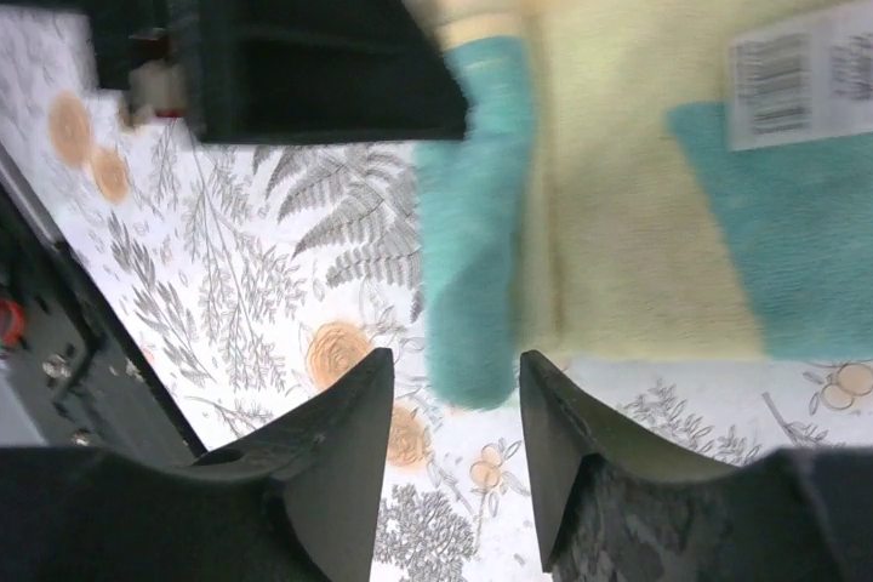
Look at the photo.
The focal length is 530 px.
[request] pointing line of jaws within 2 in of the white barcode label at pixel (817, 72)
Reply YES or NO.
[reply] NO
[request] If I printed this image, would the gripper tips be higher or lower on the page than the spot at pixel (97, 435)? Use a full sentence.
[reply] The gripper tips are higher in the image.
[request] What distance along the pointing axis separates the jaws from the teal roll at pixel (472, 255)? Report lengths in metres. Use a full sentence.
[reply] Measured along the approach axis, the fingertips are short of the teal roll at pixel (472, 255) by 0.038 m.
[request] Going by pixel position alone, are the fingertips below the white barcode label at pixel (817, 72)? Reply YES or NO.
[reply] YES.
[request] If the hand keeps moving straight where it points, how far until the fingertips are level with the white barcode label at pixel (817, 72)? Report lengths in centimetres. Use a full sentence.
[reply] Projected onto the approach axis, the distance from the fingertips to the white barcode label at pixel (817, 72) comes to 5.2 cm.
